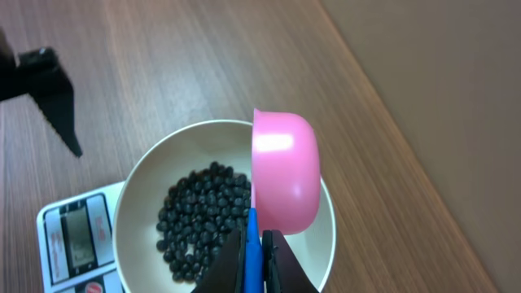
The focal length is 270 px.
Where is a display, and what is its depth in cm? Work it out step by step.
Location: (80, 243)
Endpoints: (74, 211), (83, 264)
Apparent size = √((83 - 74)² + (264 - 211)²) = 54 px
Real size ≈ 5.0 cm
Depth = focal length · real size / apparent size = 270 · 5.0 / 54 = 25.0 cm
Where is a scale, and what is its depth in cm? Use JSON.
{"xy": [75, 220], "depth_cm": 24.8}
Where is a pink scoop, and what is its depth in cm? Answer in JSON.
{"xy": [285, 149], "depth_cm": 12.8}
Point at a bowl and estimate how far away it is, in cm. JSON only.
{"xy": [212, 141], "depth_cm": 24.3}
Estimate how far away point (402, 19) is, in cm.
37.0
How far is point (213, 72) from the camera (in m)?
0.38
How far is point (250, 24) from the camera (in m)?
0.43
